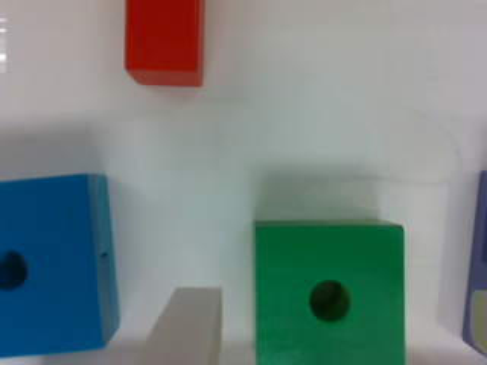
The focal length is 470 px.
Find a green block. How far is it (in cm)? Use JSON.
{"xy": [331, 277], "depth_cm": 18.7}
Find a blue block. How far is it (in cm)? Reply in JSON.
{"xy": [60, 306], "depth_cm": 18.6}
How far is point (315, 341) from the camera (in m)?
0.188
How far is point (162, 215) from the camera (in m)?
0.215
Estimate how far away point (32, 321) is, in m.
0.186
